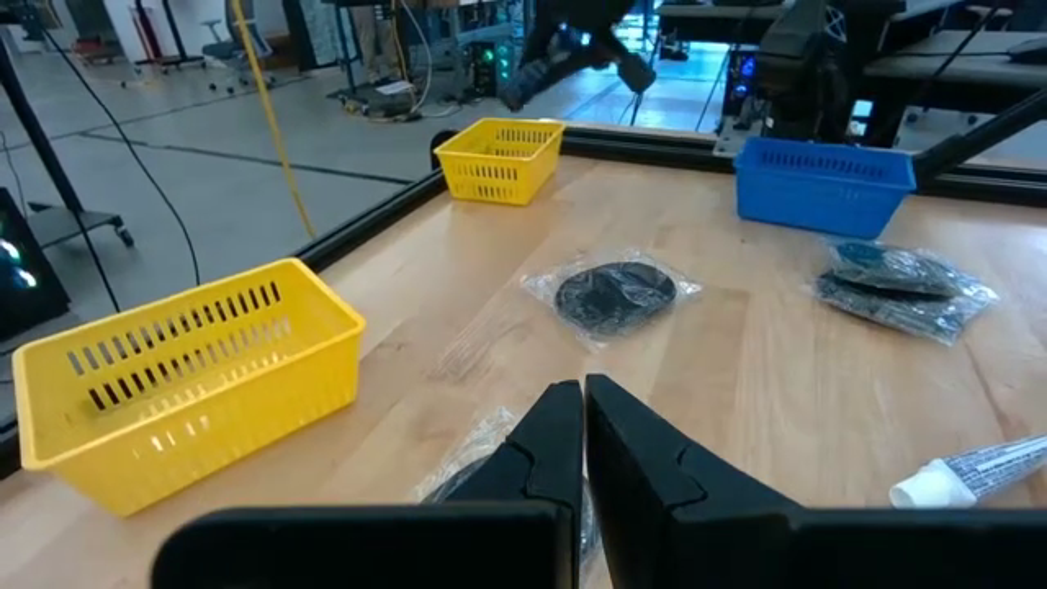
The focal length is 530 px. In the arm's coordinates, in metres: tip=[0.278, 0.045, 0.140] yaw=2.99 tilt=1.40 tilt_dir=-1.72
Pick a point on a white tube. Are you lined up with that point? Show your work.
White tube: pixel (957, 480)
Spot straight below the gripper: below the image
Error right in the image ≈ 0.178 m
Error up in the image ≈ 0.076 m
Image right, in the arm's axes = (cos(yaw), sin(yaw)) = (cos(2.99), sin(2.99)) = (-0.989, 0.151)
Image up, in the arm's axes = (-sin(yaw), cos(yaw)) = (-0.151, -0.989)
Move = error right × image right + error up × image up = 0.178 × (-0.989, 0.151) + 0.076 × (-0.151, -0.989) = (-0.188, -0.048) m
Target = tip + move = (0.278, 0.045) + (-0.188, -0.048) = (0.090, -0.003) m
Distance to move = √((-0.188)² + (-0.048)²) = 0.194 m
Lined up (within 0.02 m)? 0.194 ≥ 0.02, so no
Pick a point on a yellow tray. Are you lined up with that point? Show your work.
Yellow tray: pixel (157, 391)
Spot straight below the gripper: below the image
Error right in the image ≈ -0.236 m
Error up in the image ≈ 0.164 m
Image right, in the arm's axes = (cos(yaw), sin(yaw)) = (cos(2.99), sin(2.99)) = (-0.989, 0.151)
Image up, in the arm's axes = (-sin(yaw), cos(yaw)) = (-0.151, -0.989)
Move = error right × image right + error up × image up = -0.236 × (-0.989, 0.151) + 0.164 × (-0.151, -0.989) = (0.209, -0.198) m
Target = tip + move = (0.278, 0.045) + (0.209, -0.198) = (0.487, -0.153) m
Distance to move = √(0.209² + (-0.198)²) = 0.288 m
Lined up (within 0.02 m)? 0.288 ≥ 0.02, so no
